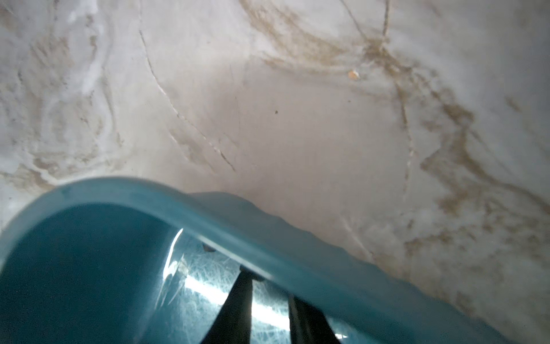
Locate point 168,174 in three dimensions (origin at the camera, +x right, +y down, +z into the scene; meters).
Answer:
(-0.062, 0.002, 0.117)

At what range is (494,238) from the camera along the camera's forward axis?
0.281ft

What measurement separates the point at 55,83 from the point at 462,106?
0.241m

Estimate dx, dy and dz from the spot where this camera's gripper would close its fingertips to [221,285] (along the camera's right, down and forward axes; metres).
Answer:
(-0.028, 0.009, 0.012)

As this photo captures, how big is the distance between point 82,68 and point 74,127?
36 mm

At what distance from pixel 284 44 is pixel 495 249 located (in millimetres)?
134

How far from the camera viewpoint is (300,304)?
0.072m

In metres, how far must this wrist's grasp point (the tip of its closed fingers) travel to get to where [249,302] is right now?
0.015

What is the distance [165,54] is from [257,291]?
0.446ft

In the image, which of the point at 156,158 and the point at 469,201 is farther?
the point at 156,158

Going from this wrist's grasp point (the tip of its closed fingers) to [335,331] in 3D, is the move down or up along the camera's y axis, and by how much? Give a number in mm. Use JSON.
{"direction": "down", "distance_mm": 23}

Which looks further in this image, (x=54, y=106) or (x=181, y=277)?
(x=54, y=106)

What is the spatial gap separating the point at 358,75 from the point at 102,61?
157 mm

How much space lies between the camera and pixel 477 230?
0.087 metres

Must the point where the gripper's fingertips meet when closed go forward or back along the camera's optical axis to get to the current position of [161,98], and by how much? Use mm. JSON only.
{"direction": "forward", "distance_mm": 21}

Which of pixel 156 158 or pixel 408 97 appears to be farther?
pixel 156 158

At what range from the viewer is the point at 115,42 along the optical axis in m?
0.122

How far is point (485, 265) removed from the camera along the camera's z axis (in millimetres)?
86

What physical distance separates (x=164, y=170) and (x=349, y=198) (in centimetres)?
10.7

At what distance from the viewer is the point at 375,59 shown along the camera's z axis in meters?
0.093

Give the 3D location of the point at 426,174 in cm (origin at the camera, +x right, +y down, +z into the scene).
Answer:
(7.3, 0.2, 9.0)

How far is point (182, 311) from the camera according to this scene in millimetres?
111

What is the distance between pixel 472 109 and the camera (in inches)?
3.40

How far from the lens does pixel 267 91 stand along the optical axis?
0.104m

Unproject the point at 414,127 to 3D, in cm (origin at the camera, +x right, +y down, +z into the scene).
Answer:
(6.8, -1.9, 9.1)

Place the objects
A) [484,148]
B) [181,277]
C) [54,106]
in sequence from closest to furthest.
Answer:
1. [484,148]
2. [181,277]
3. [54,106]

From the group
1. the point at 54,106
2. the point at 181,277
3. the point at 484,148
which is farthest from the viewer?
the point at 54,106
